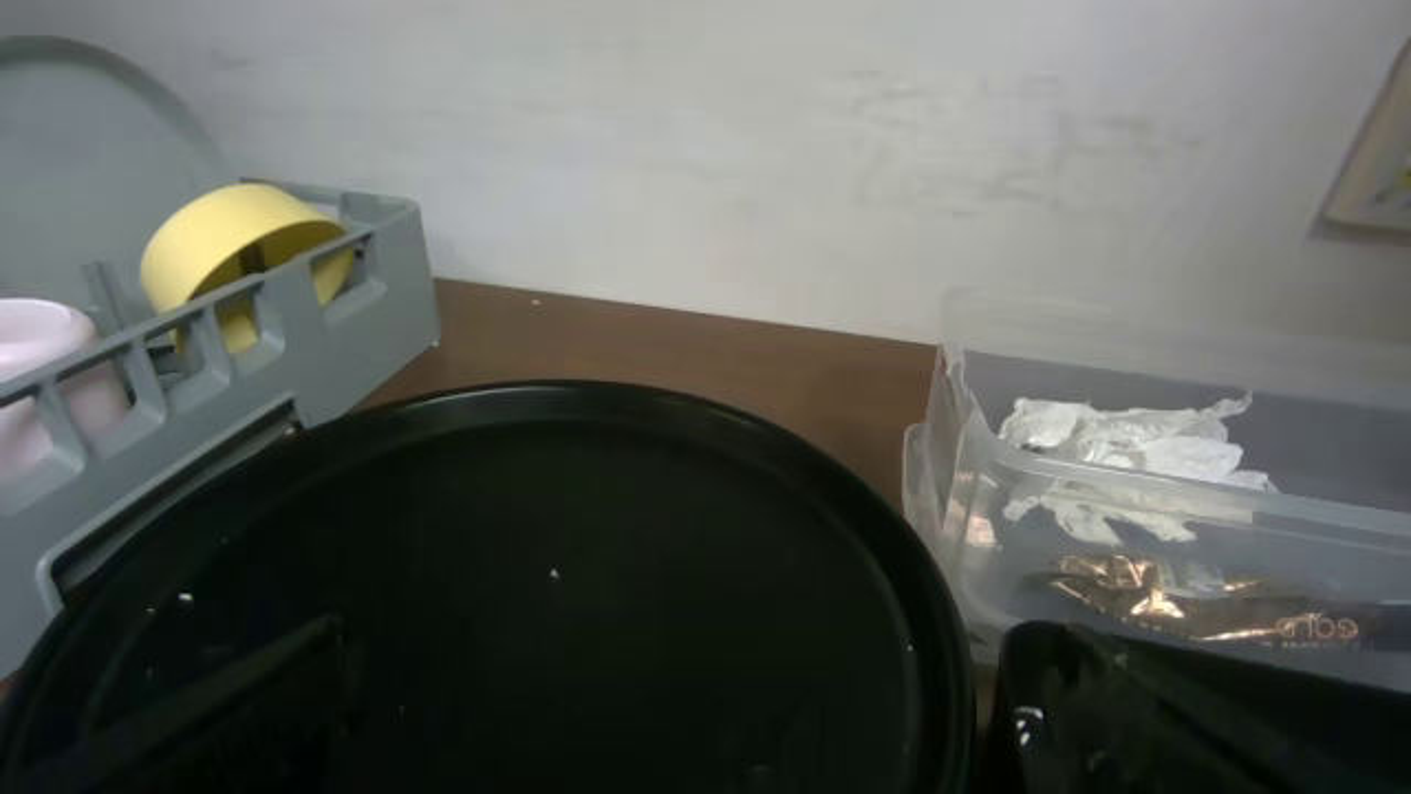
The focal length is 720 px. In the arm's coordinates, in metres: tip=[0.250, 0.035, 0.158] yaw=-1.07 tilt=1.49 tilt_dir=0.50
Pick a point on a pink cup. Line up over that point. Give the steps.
Pink cup: pixel (47, 329)
Spot straight below the gripper: below the picture
Offset right in the picture ≈ -0.278 m
Offset up in the picture ≈ 0.211 m
Picture right, in the arm's axes = (cos(yaw), sin(yaw)) = (cos(-1.07), sin(-1.07)) = (0.480, -0.877)
Picture up, in the arm's axes = (-sin(yaw), cos(yaw)) = (0.877, 0.480)
Move = offset right × picture right + offset up × picture up = -0.278 × (0.480, -0.877) + 0.211 × (0.877, 0.480) = (0.052, 0.345) m
New position = tip + move = (0.250, 0.035) + (0.052, 0.345) = (0.302, 0.380) m
Length of the move = √(0.052² + 0.345²) = 0.349 m
Lined up before the move (within 0.02 m)? 0.349 ≥ 0.02, so no
